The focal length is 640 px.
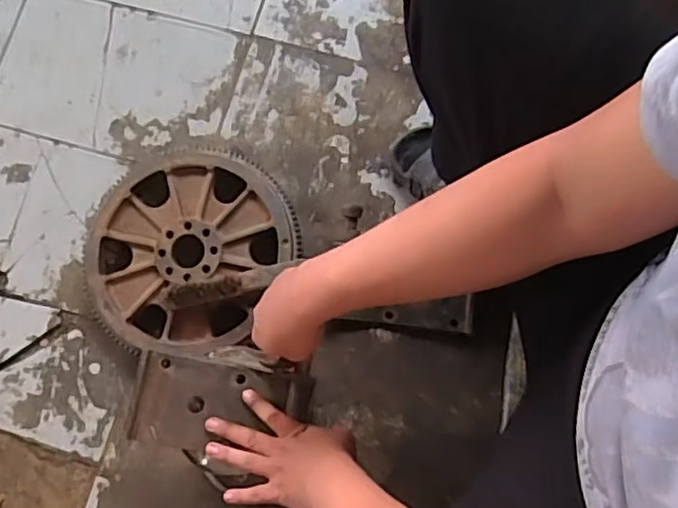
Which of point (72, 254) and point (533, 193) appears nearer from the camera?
point (533, 193)

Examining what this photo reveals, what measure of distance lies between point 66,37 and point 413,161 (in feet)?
1.963

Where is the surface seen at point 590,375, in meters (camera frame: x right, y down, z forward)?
(0.180, 0.087, 0.460)

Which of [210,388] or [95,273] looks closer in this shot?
[210,388]

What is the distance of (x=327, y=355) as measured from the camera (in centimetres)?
92.5

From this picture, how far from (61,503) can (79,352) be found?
0.213 meters

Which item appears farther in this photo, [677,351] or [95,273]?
[95,273]

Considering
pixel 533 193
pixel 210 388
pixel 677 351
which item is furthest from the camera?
pixel 210 388

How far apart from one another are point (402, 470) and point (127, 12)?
2.661ft

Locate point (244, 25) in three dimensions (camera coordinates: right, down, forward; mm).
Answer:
(-148, -358, 1007)

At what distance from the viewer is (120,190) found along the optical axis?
949 mm

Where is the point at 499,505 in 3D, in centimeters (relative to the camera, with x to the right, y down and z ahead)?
(13.7, 21.5, 55.0)

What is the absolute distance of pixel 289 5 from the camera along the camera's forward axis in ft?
3.289

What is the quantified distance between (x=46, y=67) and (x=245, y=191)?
1.331 ft

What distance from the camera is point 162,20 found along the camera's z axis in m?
1.023

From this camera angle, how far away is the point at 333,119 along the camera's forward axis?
96.9cm

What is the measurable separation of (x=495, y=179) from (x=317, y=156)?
1.706 feet

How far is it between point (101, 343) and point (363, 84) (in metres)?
0.550

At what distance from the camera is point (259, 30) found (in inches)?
39.21

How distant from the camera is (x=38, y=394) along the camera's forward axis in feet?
3.079

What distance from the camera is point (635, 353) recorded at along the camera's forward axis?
0.395 meters

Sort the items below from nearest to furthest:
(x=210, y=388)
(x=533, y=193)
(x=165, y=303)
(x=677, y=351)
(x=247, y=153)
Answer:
(x=677, y=351), (x=533, y=193), (x=210, y=388), (x=165, y=303), (x=247, y=153)

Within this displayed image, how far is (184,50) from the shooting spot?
1.015 meters
